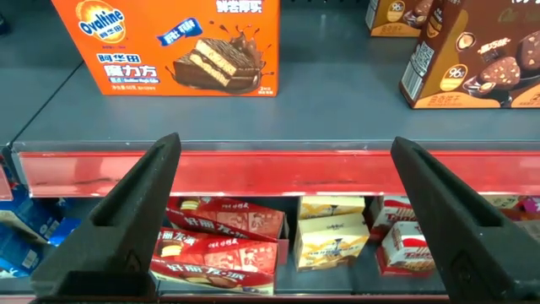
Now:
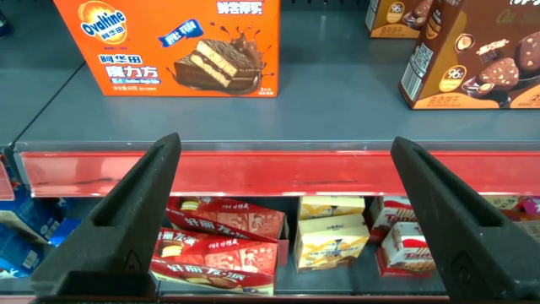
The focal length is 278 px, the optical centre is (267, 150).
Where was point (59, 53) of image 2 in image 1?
[57, 52]
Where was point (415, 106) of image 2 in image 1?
[416, 106]
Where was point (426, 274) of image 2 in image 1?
[426, 274]
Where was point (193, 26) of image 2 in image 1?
[192, 25]
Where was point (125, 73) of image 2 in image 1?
[123, 72]
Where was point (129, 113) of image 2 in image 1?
[128, 113]
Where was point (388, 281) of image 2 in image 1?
[388, 280]
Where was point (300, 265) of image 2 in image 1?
[300, 265]
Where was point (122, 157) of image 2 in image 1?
[121, 157]
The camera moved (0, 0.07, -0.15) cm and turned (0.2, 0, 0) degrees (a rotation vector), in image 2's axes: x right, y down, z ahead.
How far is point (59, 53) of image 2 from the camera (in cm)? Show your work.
Same point in image 1: (57, 52)
Lens distortion: small
With the camera's turn undone = (57, 52) rotated by (-0.2, 0, 0) degrees = (57, 53)
Disparity in x = 57 - 59 = -2 px, too small to triangulate
Depth by eye ~ 35.6 cm
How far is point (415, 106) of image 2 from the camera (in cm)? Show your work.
Same point in image 1: (416, 106)
Lens distortion: small
With the camera's turn undone = (416, 106) rotated by (-0.2, 0, 0) degrees = (416, 107)
Disparity in x = 416 - 415 = 1 px, too small to triangulate
Depth by eye ~ 26.5 cm
